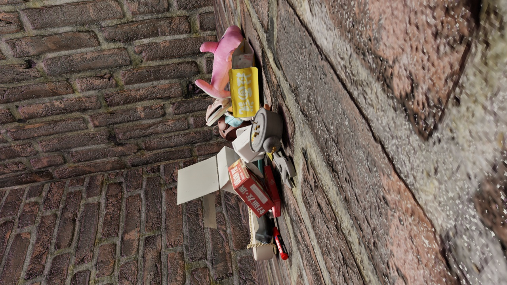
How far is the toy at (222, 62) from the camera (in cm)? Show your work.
Endpoints: (231, 25), (215, 98)
Real size: about 25.5 cm
Apparent size = sqrt((231 - 215)^2 + (98 - 25)^2) = 75 px
Focal length: about 360 px
Depth = focal length * real size / apparent size = 360 * 25.5 / 75 = 122.4 cm
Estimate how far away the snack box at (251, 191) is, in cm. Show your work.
Endpoints: (230, 165), (268, 211)
Real size: about 17.6 cm
Apparent size = sqrt((268 - 230)^2 + (211 - 165)^2) = 60 px
Depth = focal length * real size / apparent size = 360 * 17.6 / 60 = 105.6 cm
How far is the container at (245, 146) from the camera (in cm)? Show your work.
Endpoints: (238, 128), (254, 160)
Real size: about 12.2 cm
Apparent size = sqrt((254 - 238)^2 + (160 - 128)^2) = 36 px
Depth = focal length * real size / apparent size = 360 * 12.2 / 36 = 122.0 cm
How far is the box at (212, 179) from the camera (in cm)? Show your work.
Endpoints: (177, 193), (237, 194)
Real size: about 21.1 cm
Apparent size = sqrt((237 - 177)^2 + (194 - 193)^2) = 60 px
Depth = focal length * real size / apparent size = 360 * 21.1 / 60 = 126.6 cm
